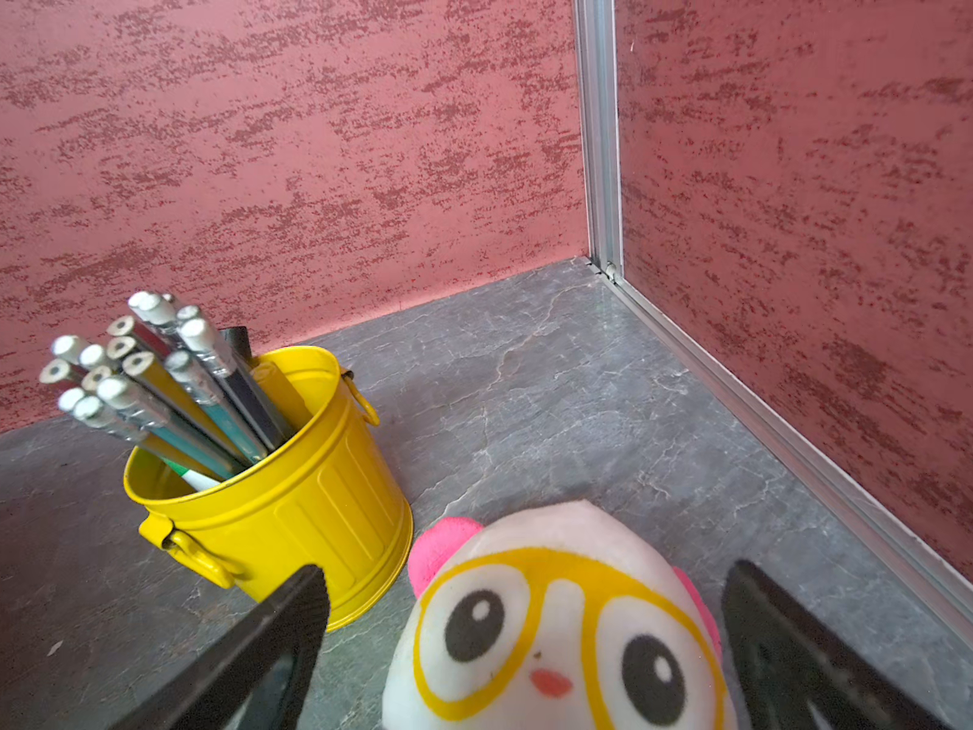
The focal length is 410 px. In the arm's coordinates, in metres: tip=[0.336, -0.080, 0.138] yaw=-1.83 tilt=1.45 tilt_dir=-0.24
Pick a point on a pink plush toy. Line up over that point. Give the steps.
Pink plush toy: pixel (560, 632)
Where the gripper would land: (544, 675)
Gap right in the picture: about 0.005 m
Gap up in the picture: about 0.011 m
Picture right, in the arm's axes = (cos(yaw), sin(yaw)) = (cos(-1.83), sin(-1.83)) = (-0.256, -0.967)
Picture up, in the arm's axes = (-sin(yaw), cos(yaw)) = (0.967, -0.256)
Move = gap right * picture right + gap up * picture up = 0.005 * (-0.256, -0.967) + 0.011 * (0.967, -0.256) = (0.009, -0.008) m
New position = tip + move = (0.336, -0.080) + (0.009, -0.008) = (0.345, -0.088) m
Distance to move = sqrt(0.009^2 + (-0.008)^2) = 0.012 m
Lined up to begin with (within 0.02 m)? 0.012 < 0.02, so yes
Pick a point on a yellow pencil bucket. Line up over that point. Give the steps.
Yellow pencil bucket: pixel (296, 505)
Where the gripper would land: (544, 675)
Gap right in the picture: about -0.103 m
Gap up in the picture: about 0.066 m
Picture right, in the arm's axes = (cos(yaw), sin(yaw)) = (cos(-1.83), sin(-1.83)) = (-0.256, -0.967)
Picture up, in the arm's axes = (-sin(yaw), cos(yaw)) = (0.967, -0.256)
Move = gap right * picture right + gap up * picture up = -0.103 * (-0.256, -0.967) + 0.066 * (0.967, -0.256) = (0.090, 0.083) m
New position = tip + move = (0.336, -0.080) + (0.090, 0.083) = (0.426, 0.003) m
Distance to move = sqrt(0.090^2 + 0.083^2) = 0.122 m
Lined up to begin with (within 0.02 m)? 0.122 >= 0.02, so no
